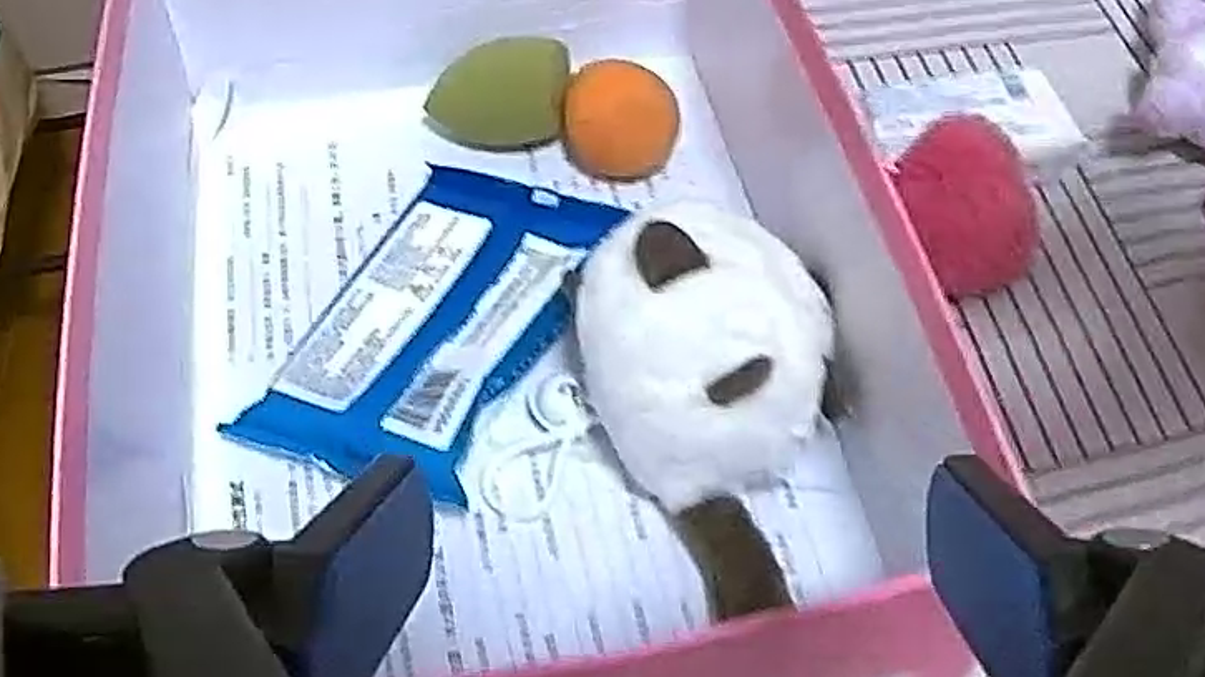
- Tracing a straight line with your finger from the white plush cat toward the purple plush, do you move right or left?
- Right
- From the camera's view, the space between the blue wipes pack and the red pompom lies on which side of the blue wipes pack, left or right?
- Right
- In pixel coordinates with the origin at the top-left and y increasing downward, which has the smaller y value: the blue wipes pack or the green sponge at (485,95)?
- The green sponge
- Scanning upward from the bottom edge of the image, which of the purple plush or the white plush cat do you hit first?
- The white plush cat
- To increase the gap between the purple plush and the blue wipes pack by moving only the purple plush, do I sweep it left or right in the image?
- Right
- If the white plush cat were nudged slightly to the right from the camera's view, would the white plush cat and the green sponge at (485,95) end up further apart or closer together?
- Further apart
